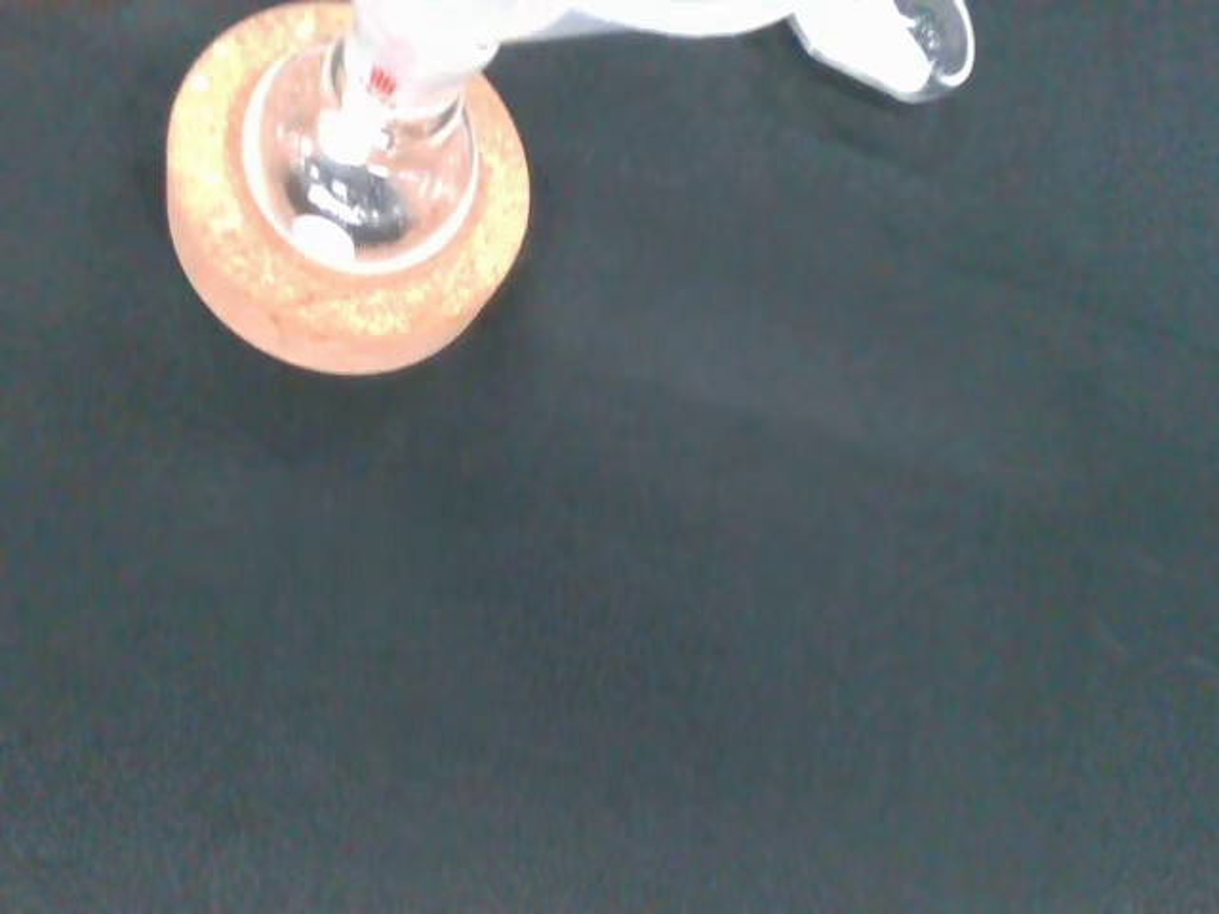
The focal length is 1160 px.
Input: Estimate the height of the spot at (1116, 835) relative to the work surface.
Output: Roughly 0.0 centimeters.
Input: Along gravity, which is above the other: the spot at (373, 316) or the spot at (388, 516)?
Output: The spot at (373, 316).
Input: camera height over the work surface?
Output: Roughly 27.4 centimeters.
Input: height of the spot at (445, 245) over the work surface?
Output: Roughly 3.3 centimeters.
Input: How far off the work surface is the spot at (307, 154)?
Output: Roughly 4.2 centimeters.
